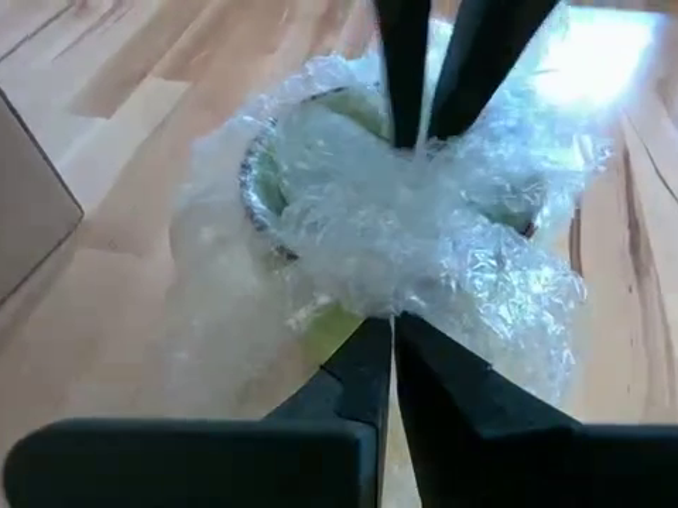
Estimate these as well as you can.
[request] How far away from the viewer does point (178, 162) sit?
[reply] 30 cm
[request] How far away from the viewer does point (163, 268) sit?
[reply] 25 cm
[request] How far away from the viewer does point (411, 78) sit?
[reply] 12 cm
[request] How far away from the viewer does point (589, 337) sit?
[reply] 22 cm
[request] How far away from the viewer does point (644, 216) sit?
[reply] 26 cm
